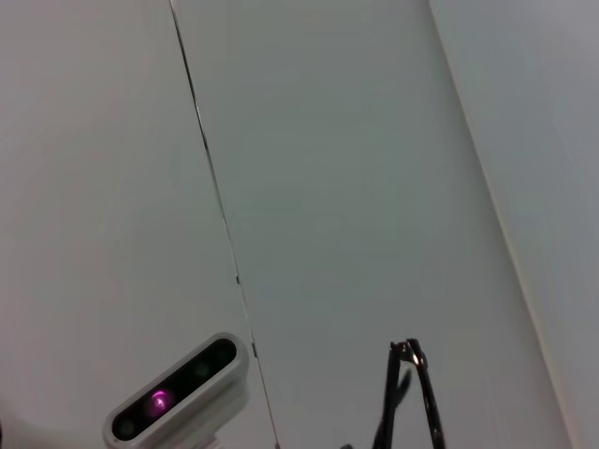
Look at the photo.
I'd like the distance from the camera to the point at (x=460, y=276).
around 70.8 centimeters
Depth of the point at (x=421, y=152) from the viewer?
around 70.3 centimeters
If you stretched a string from the point at (x=221, y=81) straight to the point at (x=576, y=201), how long would it be?
around 43.3 centimeters
What distance is the point at (x=5, y=41) from the camera at?
around 65.6 centimeters
How long would a straight line from the point at (x=442, y=103) to the point at (x=460, y=276) be?
around 21.6 centimeters
please estimate depth for the point at (x=442, y=103)
around 70.5 centimeters
